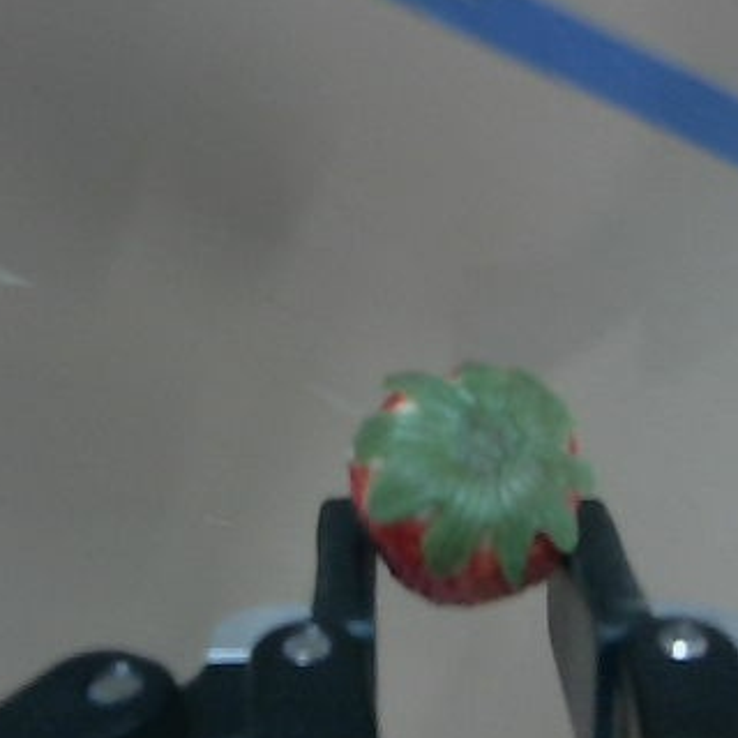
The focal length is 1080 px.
i wonder if the strawberry is wider than 3 inches
A. No
B. Yes
Answer:
A
